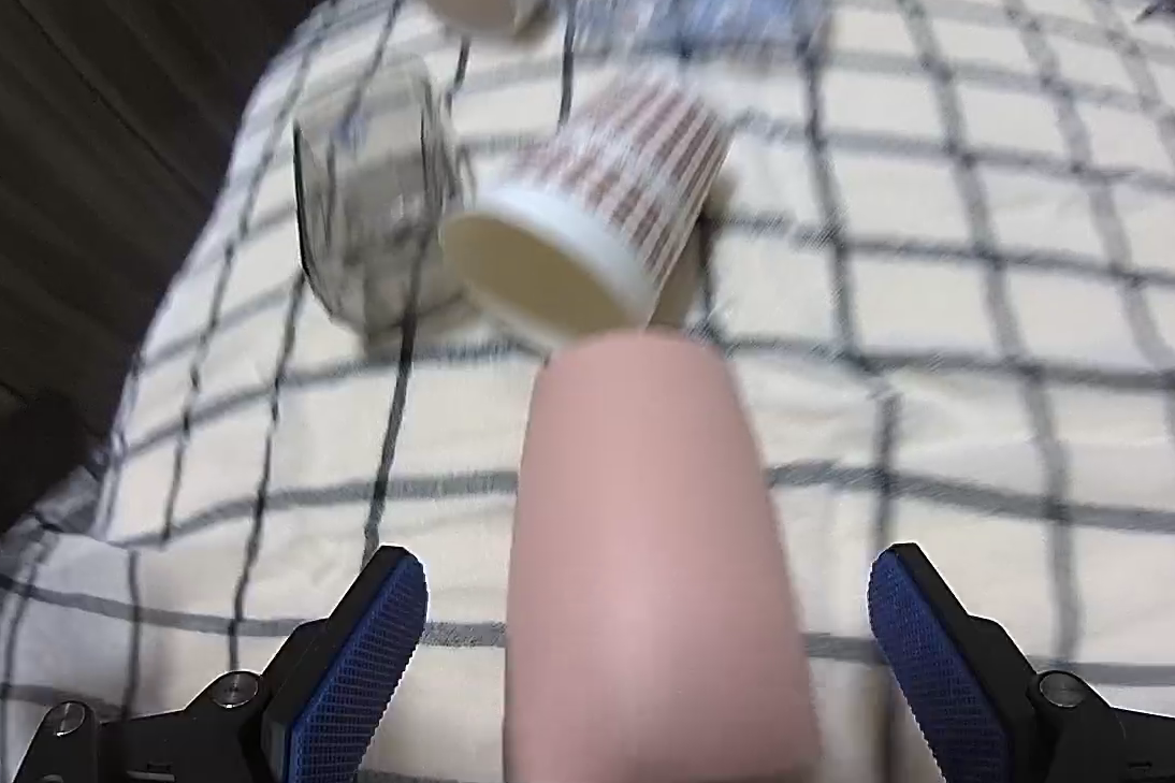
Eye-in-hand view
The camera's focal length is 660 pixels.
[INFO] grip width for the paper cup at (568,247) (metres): 0.056
